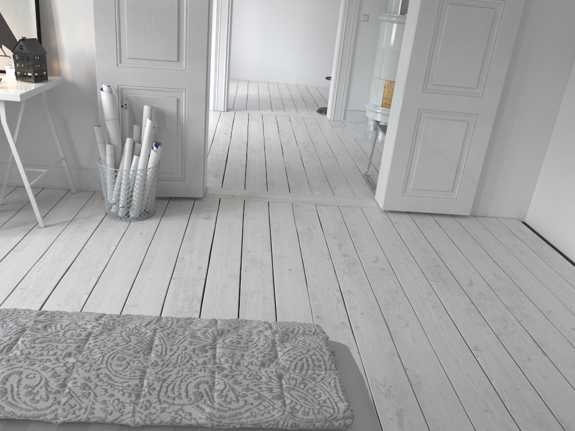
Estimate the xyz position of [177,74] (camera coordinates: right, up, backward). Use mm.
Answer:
(-700, 882, -3160)

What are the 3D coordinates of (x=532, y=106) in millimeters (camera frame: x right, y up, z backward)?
(1707, 749, -3469)

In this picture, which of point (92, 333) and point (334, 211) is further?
point (334, 211)

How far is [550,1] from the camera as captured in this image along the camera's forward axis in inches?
126

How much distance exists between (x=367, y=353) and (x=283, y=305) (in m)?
0.48

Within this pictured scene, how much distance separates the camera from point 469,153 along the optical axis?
138 inches

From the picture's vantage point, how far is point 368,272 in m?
2.79

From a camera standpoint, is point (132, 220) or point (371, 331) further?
point (132, 220)

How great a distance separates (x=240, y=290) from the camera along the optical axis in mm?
2534

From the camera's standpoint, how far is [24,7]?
298 cm

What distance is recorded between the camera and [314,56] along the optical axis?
29.0 feet

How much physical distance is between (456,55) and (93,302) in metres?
2.63

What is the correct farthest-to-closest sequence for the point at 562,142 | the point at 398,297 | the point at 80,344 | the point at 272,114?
the point at 272,114, the point at 562,142, the point at 398,297, the point at 80,344

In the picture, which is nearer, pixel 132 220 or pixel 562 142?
pixel 132 220

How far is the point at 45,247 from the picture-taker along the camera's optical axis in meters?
2.70

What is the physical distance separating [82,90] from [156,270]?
1.44m

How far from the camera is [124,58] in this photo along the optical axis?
3062 mm

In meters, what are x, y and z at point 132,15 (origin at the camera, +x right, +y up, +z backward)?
(-0.93, 1.18, -2.97)

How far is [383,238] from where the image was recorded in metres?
3.24

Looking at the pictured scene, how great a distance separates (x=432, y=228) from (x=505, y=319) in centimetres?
108

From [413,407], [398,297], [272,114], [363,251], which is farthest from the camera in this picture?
[272,114]

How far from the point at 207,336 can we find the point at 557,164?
3.15 m

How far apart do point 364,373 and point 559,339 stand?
41.1 inches
